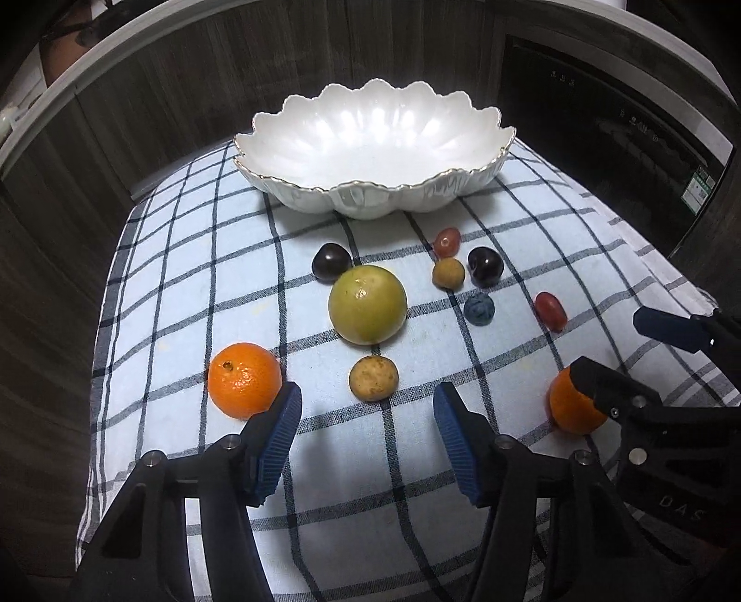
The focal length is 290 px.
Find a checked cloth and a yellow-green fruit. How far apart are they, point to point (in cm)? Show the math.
Checked cloth: at (369, 517), depth ~ 12.7 cm
Yellow-green fruit: at (366, 297), depth ~ 15.6 cm
Offset in the image plane ~ 12.0 cm
Depth offset = 15.6 - 12.7 = 2.9 cm
Distance = sqrt(offset in the image plane**2 + depth offset**2) = sqrt(12.0**2 + 2.9**2) = 12.3 cm
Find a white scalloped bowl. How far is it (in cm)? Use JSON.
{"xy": [376, 149], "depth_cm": 30.3}
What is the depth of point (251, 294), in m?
0.210
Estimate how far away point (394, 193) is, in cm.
17.7
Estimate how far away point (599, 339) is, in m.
0.167
